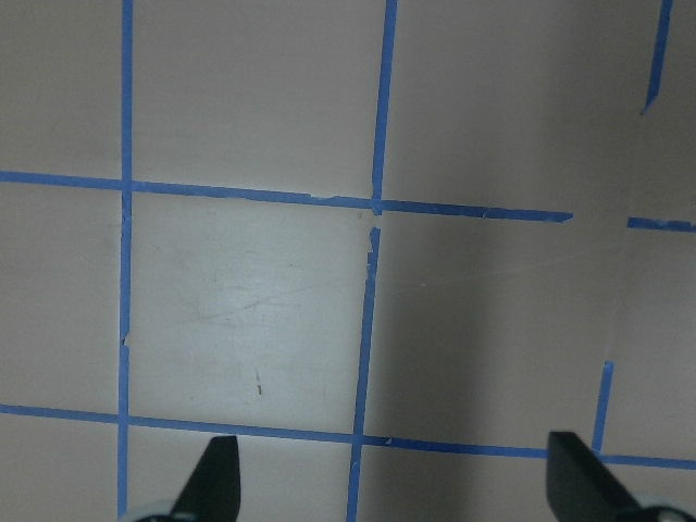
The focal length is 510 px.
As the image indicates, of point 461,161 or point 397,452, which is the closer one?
point 461,161

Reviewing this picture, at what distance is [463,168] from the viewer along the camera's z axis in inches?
18.23

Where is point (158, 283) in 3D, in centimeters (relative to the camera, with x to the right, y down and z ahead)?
(-19.2, 2.3, 49.1)

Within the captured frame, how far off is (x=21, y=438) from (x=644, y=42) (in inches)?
27.80

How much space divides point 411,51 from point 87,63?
0.29 m

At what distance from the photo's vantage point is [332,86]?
1.481 feet

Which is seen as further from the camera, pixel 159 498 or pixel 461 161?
pixel 159 498

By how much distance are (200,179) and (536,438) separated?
41.6cm

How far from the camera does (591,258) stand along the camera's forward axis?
0.48 m

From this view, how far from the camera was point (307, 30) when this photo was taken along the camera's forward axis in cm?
44.2

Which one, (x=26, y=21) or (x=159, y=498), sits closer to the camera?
(x=26, y=21)

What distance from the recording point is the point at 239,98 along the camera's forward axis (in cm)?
45.5

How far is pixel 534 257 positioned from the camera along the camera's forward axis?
47.8 centimetres

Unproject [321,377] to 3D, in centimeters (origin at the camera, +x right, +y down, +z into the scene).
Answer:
(-3.6, 11.7, 50.5)

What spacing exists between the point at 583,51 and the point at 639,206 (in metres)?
0.15

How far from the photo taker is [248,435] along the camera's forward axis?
1.692 ft

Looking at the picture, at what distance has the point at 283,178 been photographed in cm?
46.9

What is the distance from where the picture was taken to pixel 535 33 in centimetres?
43.7

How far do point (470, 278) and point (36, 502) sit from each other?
511 millimetres

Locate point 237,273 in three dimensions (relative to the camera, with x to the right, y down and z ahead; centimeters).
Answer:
(-11.4, 1.3, 48.7)

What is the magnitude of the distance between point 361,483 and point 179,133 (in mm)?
389
